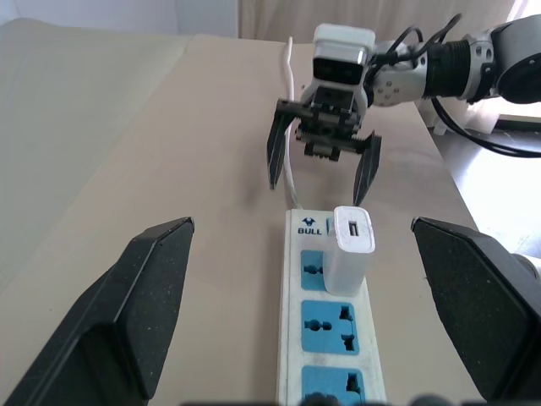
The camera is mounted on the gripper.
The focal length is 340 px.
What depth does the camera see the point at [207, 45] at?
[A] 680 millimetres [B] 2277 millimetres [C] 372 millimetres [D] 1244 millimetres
[A]
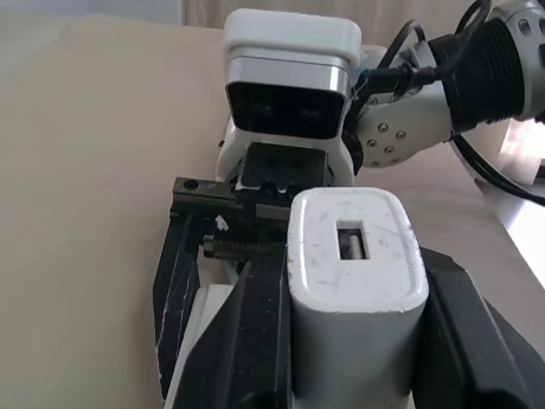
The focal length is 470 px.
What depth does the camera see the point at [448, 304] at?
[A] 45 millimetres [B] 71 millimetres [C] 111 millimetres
[B]
